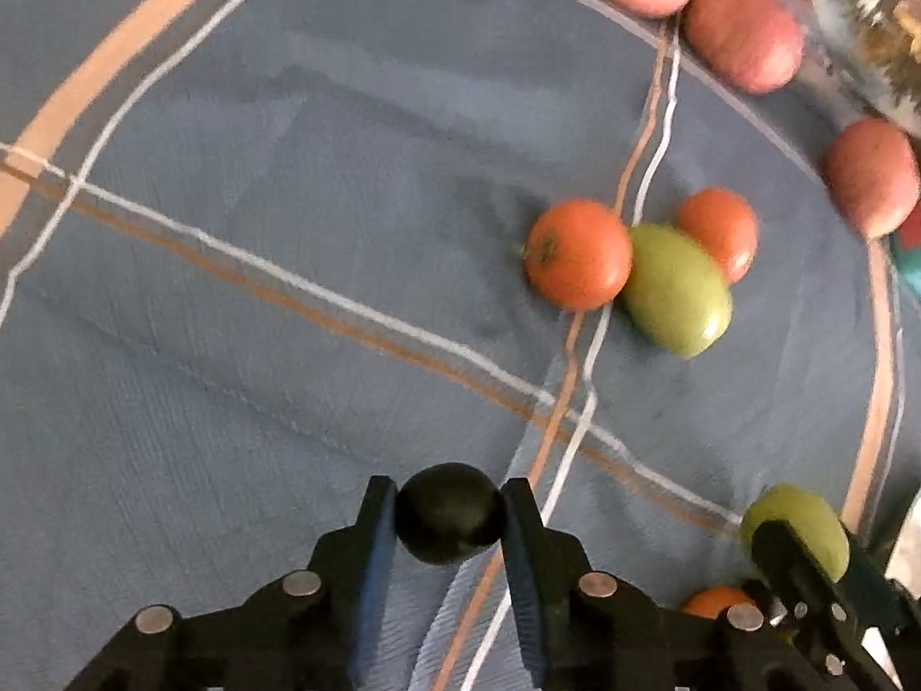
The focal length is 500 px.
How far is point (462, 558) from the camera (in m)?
0.111
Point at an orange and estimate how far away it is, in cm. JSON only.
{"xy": [578, 249], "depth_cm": 14.7}
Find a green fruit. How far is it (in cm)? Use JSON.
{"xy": [676, 297], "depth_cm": 15.4}
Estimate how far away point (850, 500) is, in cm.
20.1
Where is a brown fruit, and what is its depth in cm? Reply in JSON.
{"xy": [748, 39], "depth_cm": 19.4}
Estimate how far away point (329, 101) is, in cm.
16.2
